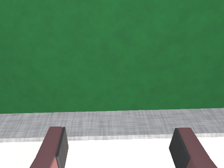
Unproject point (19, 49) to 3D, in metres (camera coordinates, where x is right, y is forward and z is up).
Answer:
(-0.448, 0.848, 0.166)

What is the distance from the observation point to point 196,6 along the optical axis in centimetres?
78.9

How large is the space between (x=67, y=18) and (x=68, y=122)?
29.09 inches

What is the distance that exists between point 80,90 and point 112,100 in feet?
0.648

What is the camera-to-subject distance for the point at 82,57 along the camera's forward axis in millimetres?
889

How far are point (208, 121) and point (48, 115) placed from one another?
12.4 centimetres

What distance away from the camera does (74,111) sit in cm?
108.0

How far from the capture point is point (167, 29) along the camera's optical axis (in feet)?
2.744

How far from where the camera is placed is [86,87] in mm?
989

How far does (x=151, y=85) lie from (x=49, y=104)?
23.71 inches

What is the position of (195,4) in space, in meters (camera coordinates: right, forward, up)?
(0.354, 0.786, 0.336)

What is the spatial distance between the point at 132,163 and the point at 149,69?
2.744 feet

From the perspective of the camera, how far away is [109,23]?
2.644 feet

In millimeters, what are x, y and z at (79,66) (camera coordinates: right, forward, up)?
(-168, 916, 90)

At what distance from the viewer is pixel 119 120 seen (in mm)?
138

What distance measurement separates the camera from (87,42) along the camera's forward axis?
0.848 metres

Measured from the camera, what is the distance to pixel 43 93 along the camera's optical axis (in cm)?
99.8
